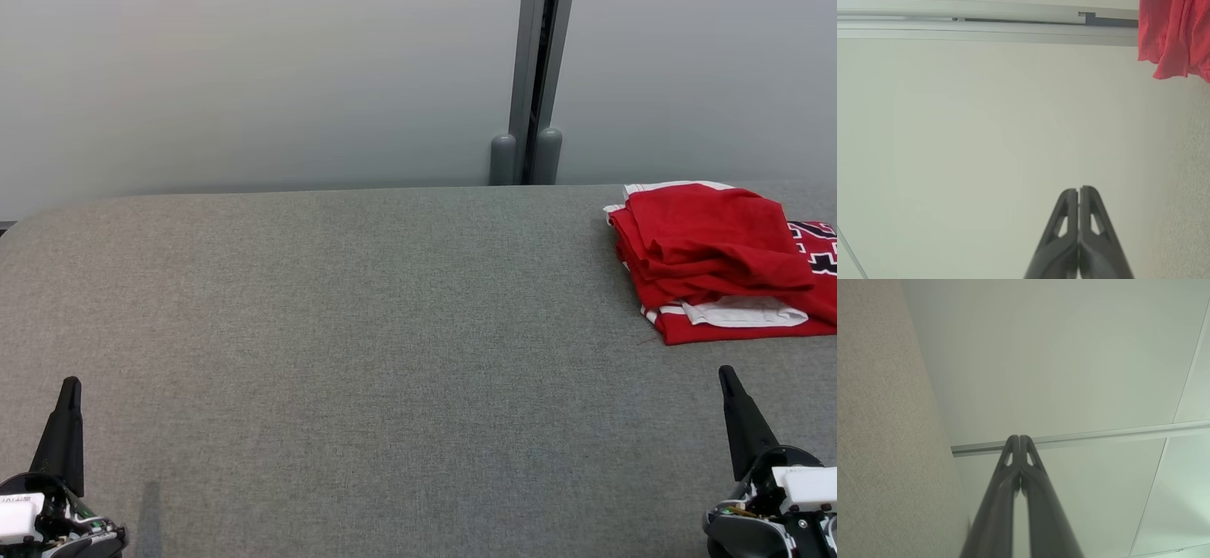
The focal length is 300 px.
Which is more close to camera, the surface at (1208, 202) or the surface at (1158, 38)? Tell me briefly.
The surface at (1158, 38).
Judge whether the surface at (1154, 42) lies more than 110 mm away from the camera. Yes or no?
Yes
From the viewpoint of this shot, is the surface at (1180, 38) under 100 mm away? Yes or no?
No
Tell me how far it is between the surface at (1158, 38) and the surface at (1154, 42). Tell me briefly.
Straight line: 4 mm.
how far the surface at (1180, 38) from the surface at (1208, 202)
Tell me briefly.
I'd say 156 mm.
